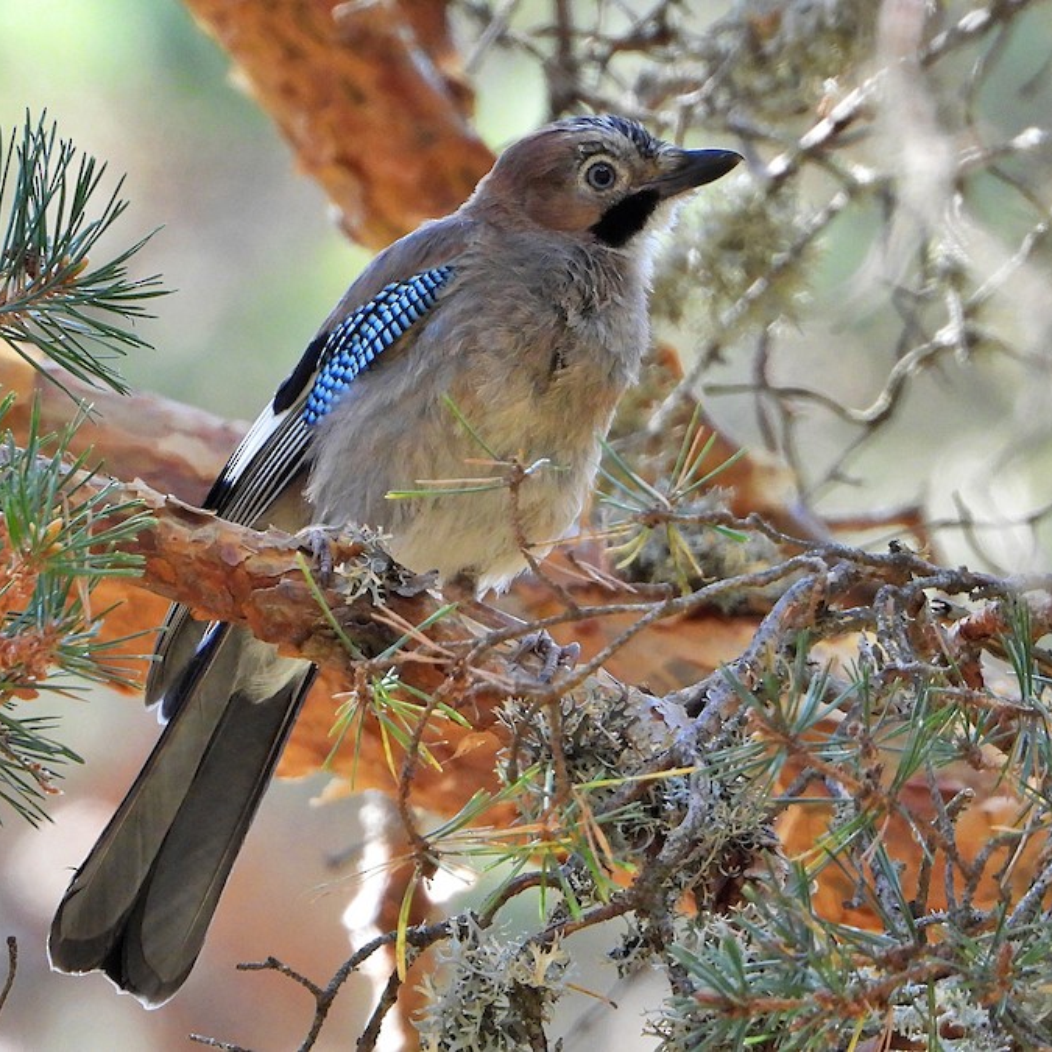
> Tell me if the bird is nearer to the camera than 80 in.
Yes
> Tell me if the surface at <176, 683> is nearer to the camera than 80 in.
Yes
> Tell me if the surface at <421, 543> is nearer to the camera than 16 in.
No
> Tell me if the surface at <401, 385> is nearer to the camera than 70 in.
Yes
> Tell me if the surface at <443, 543> is nearer to the camera than 67 in.
Yes
